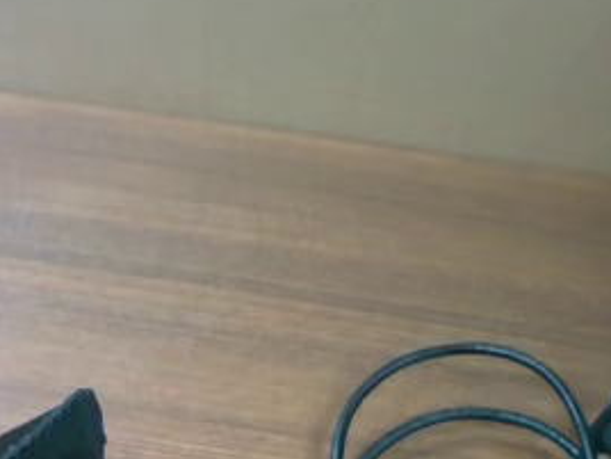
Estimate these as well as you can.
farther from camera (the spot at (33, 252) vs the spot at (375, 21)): spot at (375, 21)
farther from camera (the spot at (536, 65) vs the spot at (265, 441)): spot at (536, 65)
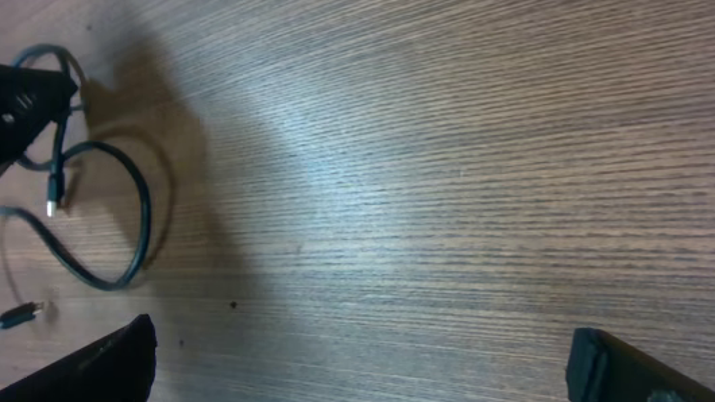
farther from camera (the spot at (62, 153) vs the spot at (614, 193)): spot at (62, 153)
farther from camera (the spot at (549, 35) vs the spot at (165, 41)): spot at (165, 41)
